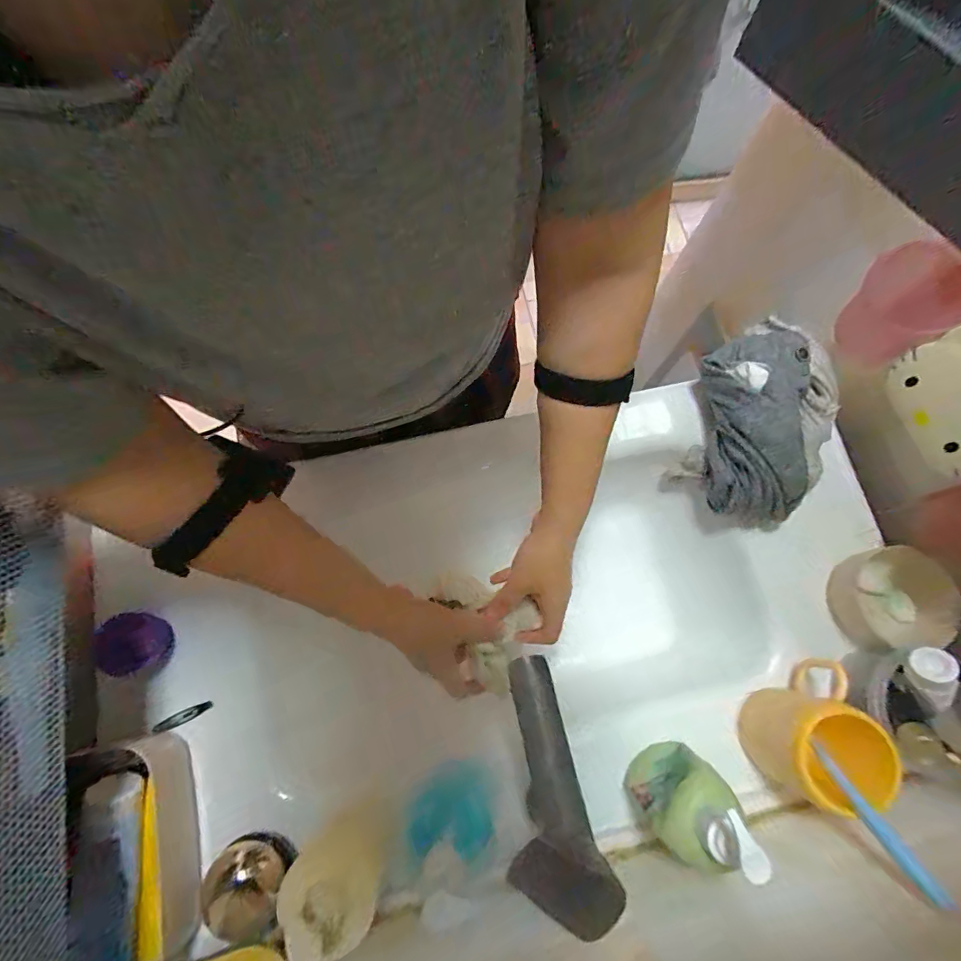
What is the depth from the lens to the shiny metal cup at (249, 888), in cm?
42.2
